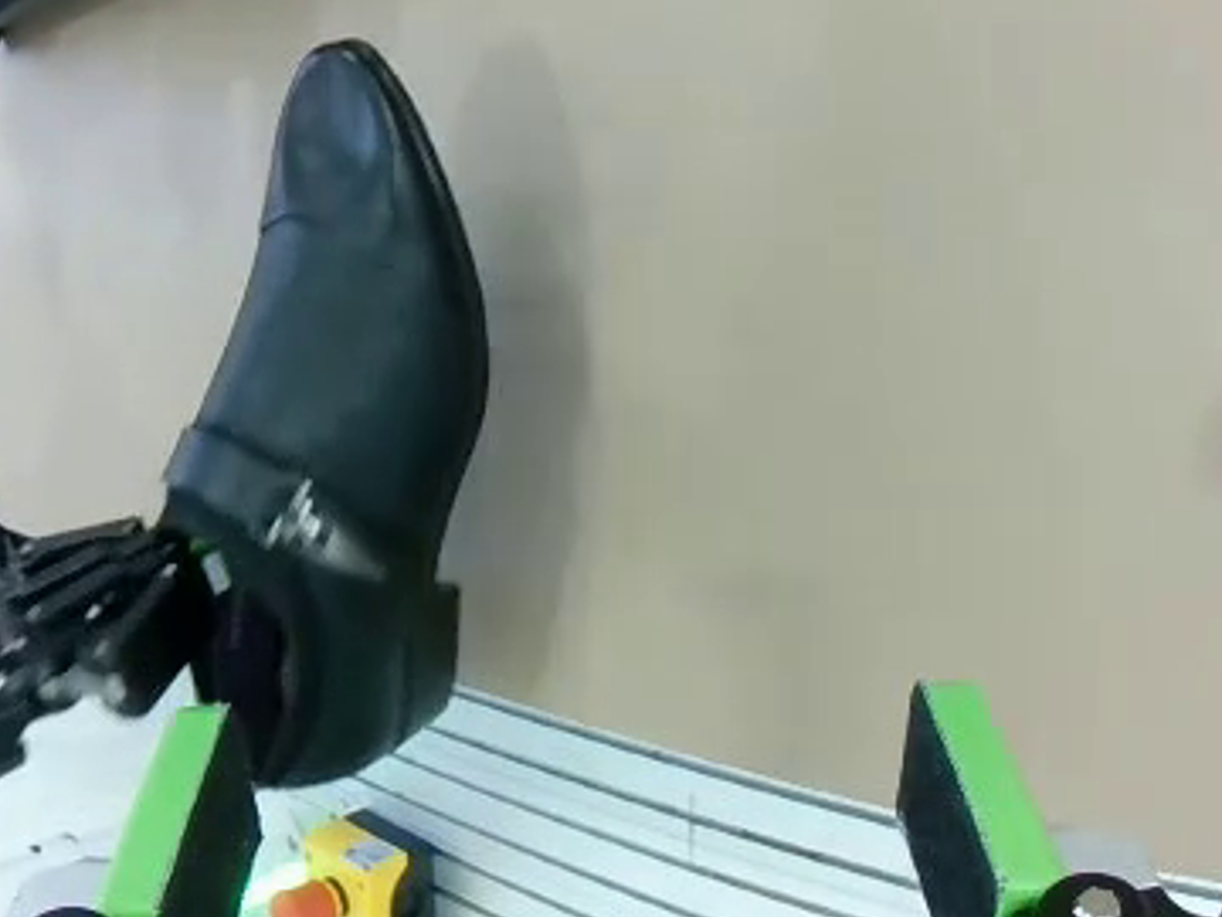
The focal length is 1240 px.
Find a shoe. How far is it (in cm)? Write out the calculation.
Location: (320, 466)
Edge pixels: (285, 781), (372, 49)
Size in the image = sqrt((372 - 285)^2 + (781 - 49)^2) = 737 px
Real size: about 26.5 cm
Distance = focal length * real size / size in the image = 1240 * 26.5 / 737 = 44.6 cm
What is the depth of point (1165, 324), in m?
0.315
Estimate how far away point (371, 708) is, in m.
0.439
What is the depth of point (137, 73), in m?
0.681
